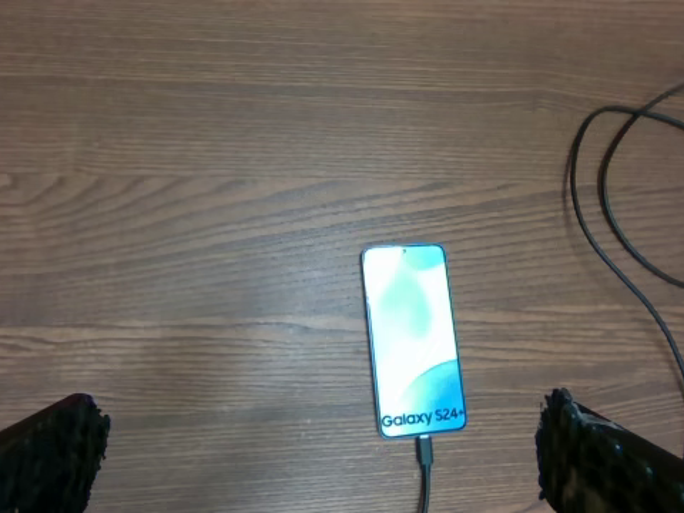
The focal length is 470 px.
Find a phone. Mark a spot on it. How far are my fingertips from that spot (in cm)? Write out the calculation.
Where the fingertips would meet: at (323, 421), depth ≈ 9.5 cm
Phone: at (419, 396), depth ≈ 38.0 cm
Forward = object depth - fingertip depth = 38.0 - 9.5 = 28.5 cm
Right of the fingertips ≈ 7.6 cm
Down from the fingertips ≈ 8.1 cm
Straight-line distance = sqrt(forward^2 + right^2 + down^2) = sqrt(28.5^2 + 7.6^2 + 8.1^2) = 30.6 cm
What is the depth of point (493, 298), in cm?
41.8
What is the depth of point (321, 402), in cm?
37.4
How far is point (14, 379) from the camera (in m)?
0.34
